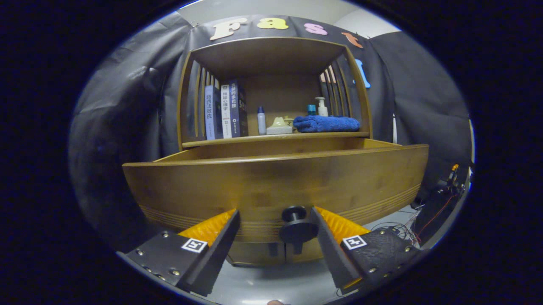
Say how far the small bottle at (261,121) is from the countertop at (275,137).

0.276 m

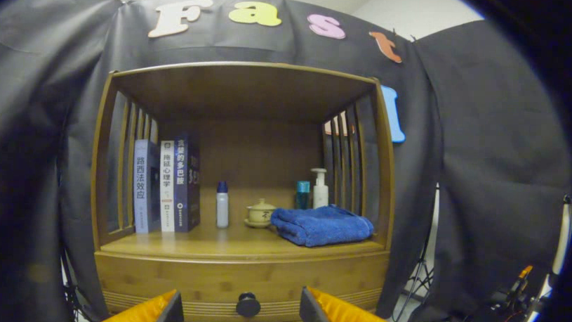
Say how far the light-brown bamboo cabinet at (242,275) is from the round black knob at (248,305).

0.058 m

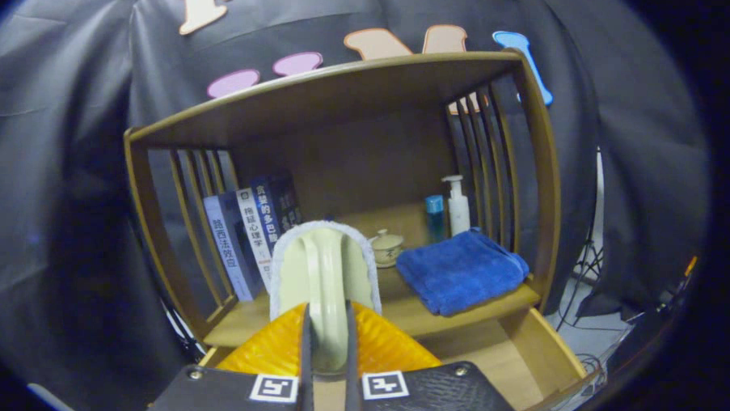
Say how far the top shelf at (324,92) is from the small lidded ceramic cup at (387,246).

0.358 m

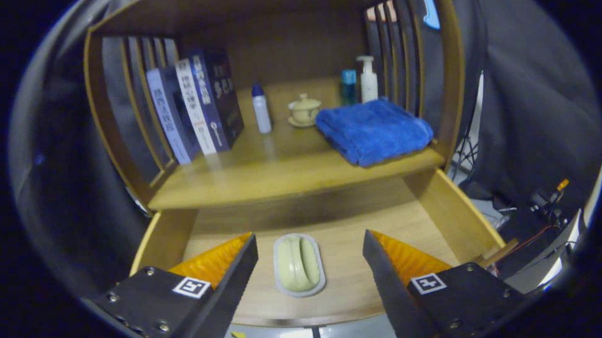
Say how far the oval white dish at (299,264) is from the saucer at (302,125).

0.354 m

